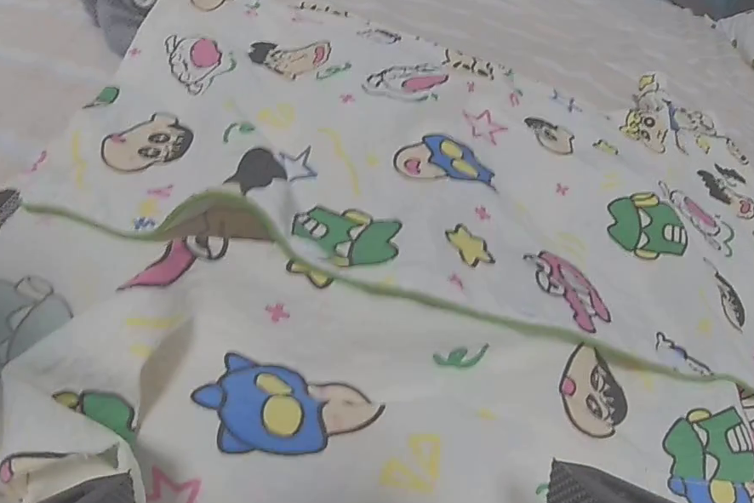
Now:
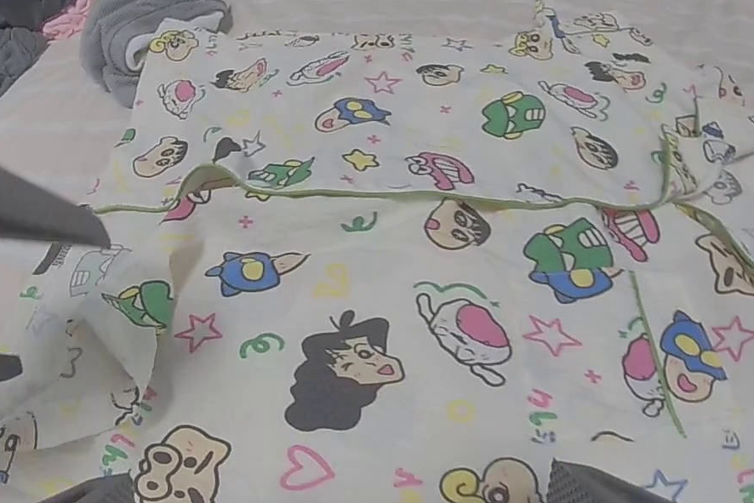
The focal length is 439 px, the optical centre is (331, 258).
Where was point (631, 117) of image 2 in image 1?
[753, 259]
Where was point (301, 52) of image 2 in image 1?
[378, 49]
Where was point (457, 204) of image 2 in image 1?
[594, 355]
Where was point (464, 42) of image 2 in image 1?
[572, 101]
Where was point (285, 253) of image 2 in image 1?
[334, 383]
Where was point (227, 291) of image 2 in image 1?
[229, 444]
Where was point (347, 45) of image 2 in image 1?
[437, 59]
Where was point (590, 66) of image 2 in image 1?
[703, 176]
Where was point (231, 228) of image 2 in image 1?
[248, 315]
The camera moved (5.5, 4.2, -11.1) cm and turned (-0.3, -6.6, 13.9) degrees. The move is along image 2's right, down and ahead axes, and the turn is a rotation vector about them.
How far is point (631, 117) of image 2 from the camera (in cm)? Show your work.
In image 1: (753, 259)
Lens distortion: too large to triangulate
Depth ≈ 29.4 cm
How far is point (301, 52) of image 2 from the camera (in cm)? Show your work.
In image 1: (378, 49)
Lens distortion: too large to triangulate
Depth ≈ 37.9 cm
